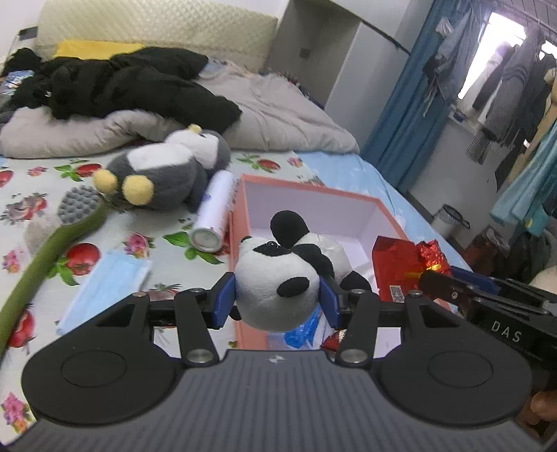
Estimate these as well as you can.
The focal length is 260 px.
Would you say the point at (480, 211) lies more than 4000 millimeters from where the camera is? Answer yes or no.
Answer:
No
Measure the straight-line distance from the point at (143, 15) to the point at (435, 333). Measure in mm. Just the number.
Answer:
2033
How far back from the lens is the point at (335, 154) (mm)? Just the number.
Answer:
1001
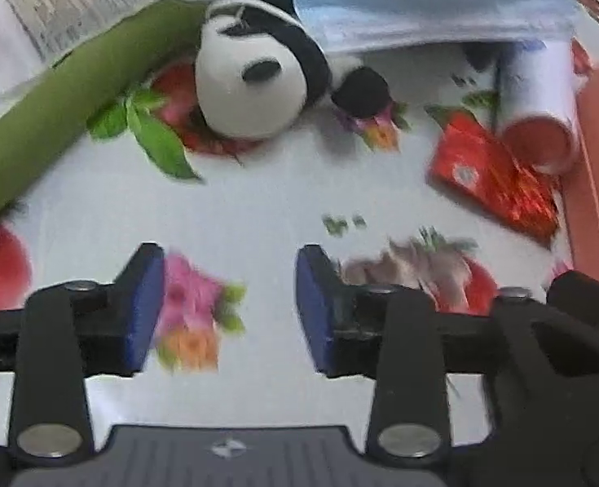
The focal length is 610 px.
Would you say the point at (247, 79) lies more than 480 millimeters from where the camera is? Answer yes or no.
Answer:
No
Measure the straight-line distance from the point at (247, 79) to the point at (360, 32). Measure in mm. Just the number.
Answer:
86
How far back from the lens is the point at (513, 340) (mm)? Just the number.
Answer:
89
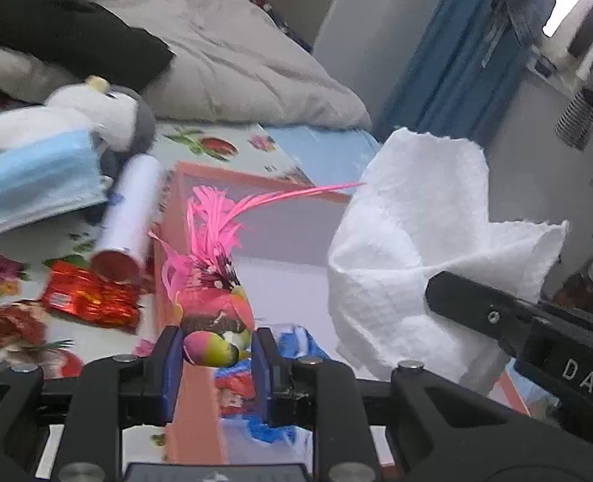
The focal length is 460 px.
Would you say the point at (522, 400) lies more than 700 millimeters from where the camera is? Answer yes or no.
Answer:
No
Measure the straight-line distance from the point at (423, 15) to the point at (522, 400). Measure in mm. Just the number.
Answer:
2352
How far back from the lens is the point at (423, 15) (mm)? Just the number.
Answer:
2232
